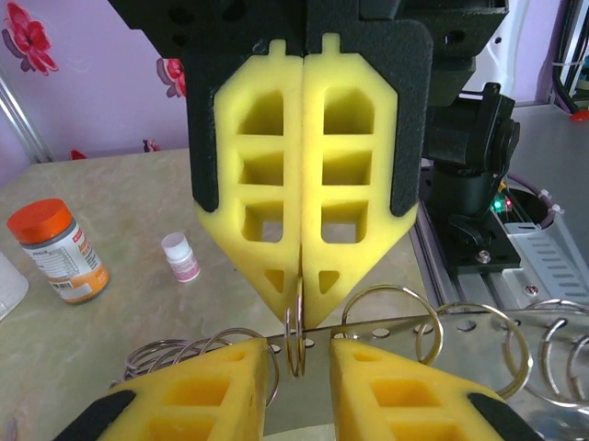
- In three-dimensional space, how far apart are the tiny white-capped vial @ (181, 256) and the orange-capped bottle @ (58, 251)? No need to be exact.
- distance from the tiny white-capped vial to the orange-capped bottle is roughly 5 inches
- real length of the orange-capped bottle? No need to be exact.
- A ruler laid along the orange-capped bottle would read about 5 inches.
